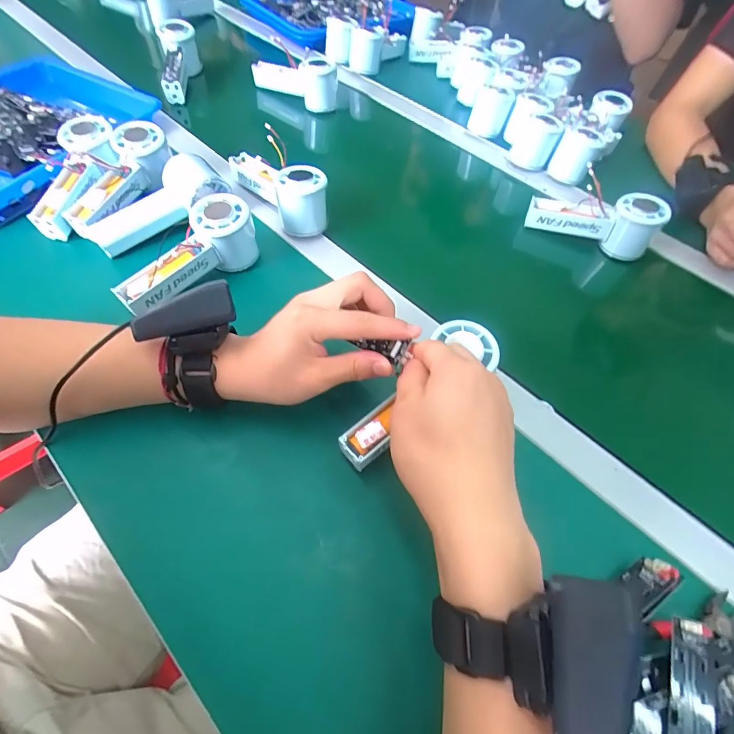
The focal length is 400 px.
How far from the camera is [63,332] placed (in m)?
0.30

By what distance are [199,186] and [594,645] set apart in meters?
0.50

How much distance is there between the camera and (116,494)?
295 millimetres

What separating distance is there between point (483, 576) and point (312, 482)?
0.16 meters

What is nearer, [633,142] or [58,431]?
[58,431]

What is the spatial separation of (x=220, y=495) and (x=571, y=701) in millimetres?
248

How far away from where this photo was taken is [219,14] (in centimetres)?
84.7

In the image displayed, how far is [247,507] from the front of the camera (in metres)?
0.30

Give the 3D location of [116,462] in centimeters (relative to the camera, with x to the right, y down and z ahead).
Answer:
(-19.3, 7.4, 30.5)

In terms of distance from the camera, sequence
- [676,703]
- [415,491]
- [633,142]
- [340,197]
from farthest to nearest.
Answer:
[340,197], [633,142], [676,703], [415,491]

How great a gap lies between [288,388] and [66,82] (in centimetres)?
69.2

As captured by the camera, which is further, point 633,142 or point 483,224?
point 483,224

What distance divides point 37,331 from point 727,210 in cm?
72.0

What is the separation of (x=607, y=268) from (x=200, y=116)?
2.447 ft

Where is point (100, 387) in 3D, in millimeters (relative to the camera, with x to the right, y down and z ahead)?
(-204, 15, 304)

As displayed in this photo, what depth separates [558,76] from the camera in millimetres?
706

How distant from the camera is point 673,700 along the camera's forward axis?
24.2cm

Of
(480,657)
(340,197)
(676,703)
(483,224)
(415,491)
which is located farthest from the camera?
(340,197)

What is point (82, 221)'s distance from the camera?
42.2cm

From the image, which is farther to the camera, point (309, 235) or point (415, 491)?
point (309, 235)

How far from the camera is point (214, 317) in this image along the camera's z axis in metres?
0.29

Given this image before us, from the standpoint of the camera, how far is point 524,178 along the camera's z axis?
60.7cm

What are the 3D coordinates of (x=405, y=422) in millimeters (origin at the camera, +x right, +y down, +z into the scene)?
(23, 32, 230)
